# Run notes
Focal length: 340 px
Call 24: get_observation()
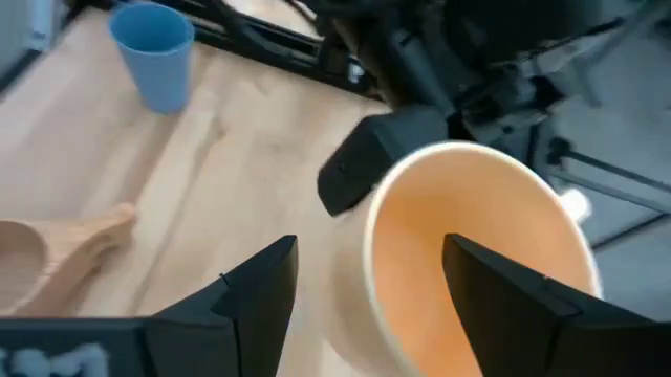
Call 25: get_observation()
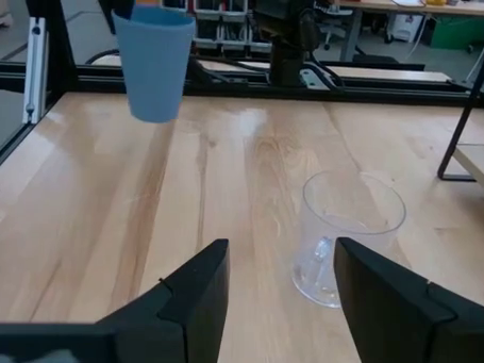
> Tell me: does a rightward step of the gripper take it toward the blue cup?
No.
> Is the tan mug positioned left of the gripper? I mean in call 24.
No.
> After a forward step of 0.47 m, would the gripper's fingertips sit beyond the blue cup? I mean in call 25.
Yes.
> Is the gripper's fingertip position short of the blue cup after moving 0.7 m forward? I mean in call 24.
No.
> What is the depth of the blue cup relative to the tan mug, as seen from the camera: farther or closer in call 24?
farther
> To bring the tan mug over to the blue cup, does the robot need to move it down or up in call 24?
up
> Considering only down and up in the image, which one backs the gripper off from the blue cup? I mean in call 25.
down
